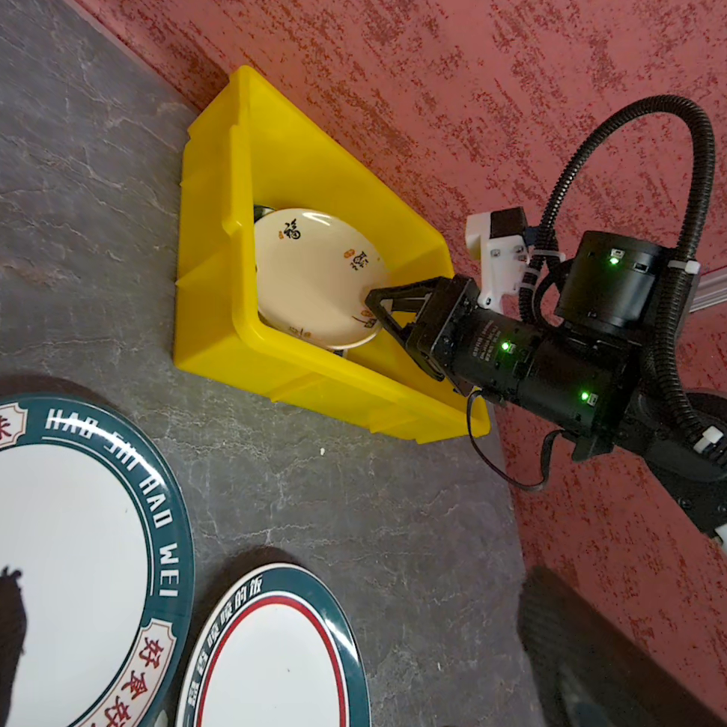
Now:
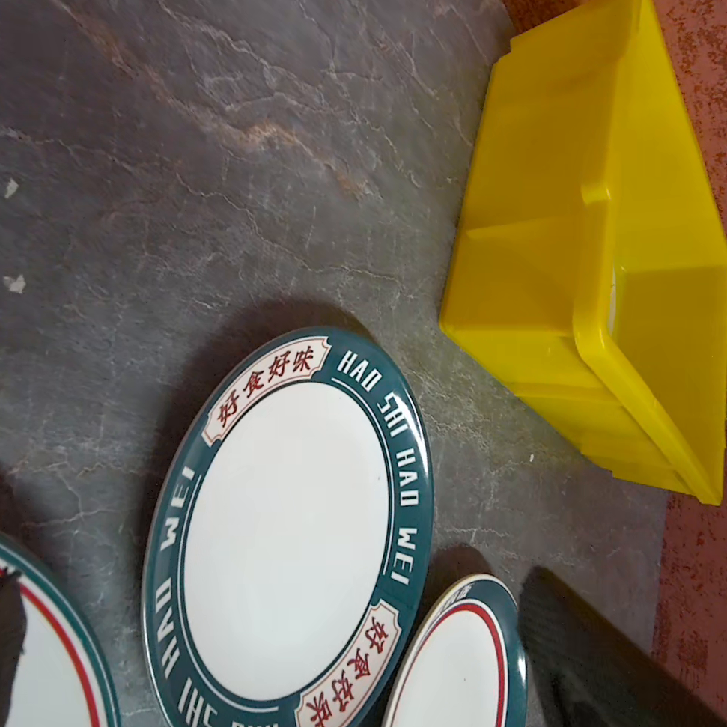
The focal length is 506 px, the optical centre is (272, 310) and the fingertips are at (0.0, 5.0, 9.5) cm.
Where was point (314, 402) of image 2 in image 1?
[29, 462]
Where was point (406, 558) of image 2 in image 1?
[172, 573]
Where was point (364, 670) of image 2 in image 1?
[141, 688]
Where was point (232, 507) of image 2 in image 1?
out of view
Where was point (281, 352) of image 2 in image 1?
out of view
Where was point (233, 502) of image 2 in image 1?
out of view
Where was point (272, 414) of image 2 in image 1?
out of view
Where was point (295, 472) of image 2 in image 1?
[18, 529]
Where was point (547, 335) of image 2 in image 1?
[231, 342]
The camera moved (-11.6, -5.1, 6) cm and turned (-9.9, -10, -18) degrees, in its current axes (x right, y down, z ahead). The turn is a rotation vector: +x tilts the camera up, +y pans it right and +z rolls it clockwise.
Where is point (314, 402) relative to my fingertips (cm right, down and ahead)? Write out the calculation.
In image 1: (29, 462)
Lens distortion: small
Without the rotation = (29, 462) rotated by (9.9, 10, 18) degrees = (115, 304)
Parallax in x = 115 - 314 = -199 px
Pixels from centre = 115 - 272 = -157 px
Depth = (focal length · move right - pixels from centre · move ahead) / parallax = (506 · (-11.6) - (-157) · 6) / (-199) = (-5869.6 - (-942)) / (-199) = -4927.6 / (-199) = 24.8 cm
Right of the camera ≈ 2.0 cm
Down from the camera ≈ 4.2 cm
Offset = (right, down, depth) - fingertips = (2.0, 4.2, 24.8) - (0.0, 5.0, 9.5) = (2.0, -0.8, 15.3) cm
Would the fingertips close on that exact spot? no
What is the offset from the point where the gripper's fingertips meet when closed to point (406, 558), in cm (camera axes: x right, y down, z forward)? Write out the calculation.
In image 1: (172, 573)
Lens distortion: small
Without the rotation = (172, 573) rotated by (9.9, 10, 18) degrees = (208, 440)
Parallax in x = 208 - 406 = -198 px
Pixels from centre = 208 - 272 = -64 px
Depth = (focal length · move right - pixels from centre · move ahead) / parallax = (506 · (-11.6) - (-64) · 6) / (-198) = (-5869.6 - (-384)) / (-198) = -5485.6 / (-198) = 27.7 cm
Right of the camera ≈ 7.4 cm
Down from the camera ≈ 12.7 cm
Offset = (right, down, depth) - fingertips = (7.4, 12.7, 27.7) - (0.0, 5.0, 9.5) = (7.4, 7.7, 18.2) cm
Would the fingertips close on that exact spot? no
